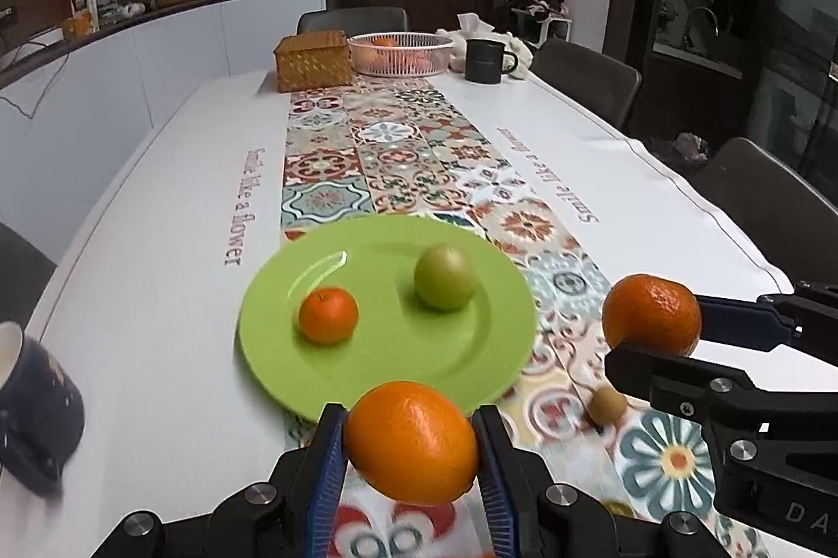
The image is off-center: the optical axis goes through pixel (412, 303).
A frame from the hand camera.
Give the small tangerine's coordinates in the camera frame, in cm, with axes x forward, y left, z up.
(27.9, 5.5, -0.3)
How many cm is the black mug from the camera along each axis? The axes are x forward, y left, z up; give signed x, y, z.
(78.3, -16.8, 54.2)
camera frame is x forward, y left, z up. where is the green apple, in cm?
(30.0, -2.5, 2.4)
